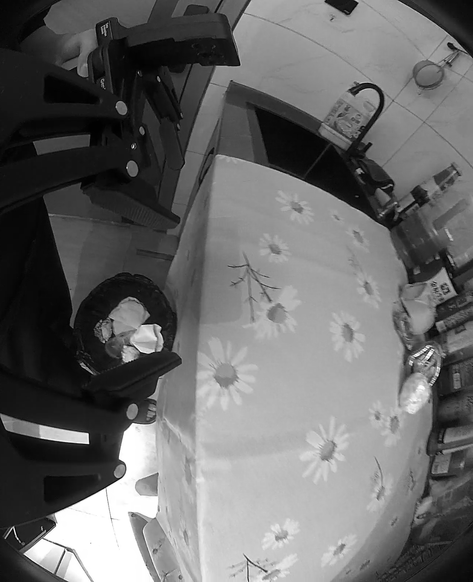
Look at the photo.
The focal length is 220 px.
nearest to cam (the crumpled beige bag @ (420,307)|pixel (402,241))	The crumpled beige bag @ (420,307)
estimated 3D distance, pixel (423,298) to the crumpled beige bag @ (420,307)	17 mm
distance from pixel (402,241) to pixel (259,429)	477 mm
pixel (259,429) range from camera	151 mm
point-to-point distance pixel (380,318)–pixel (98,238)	1267 mm
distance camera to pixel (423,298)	269 mm
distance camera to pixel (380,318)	265 mm
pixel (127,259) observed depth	1067 mm
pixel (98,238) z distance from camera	1051 mm
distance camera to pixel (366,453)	167 mm
